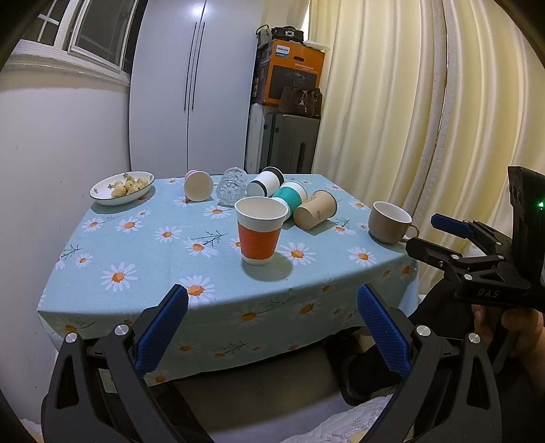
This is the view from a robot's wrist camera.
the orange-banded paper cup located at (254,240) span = 11 cm
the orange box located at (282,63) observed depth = 118 cm
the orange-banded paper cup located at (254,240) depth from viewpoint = 30 cm
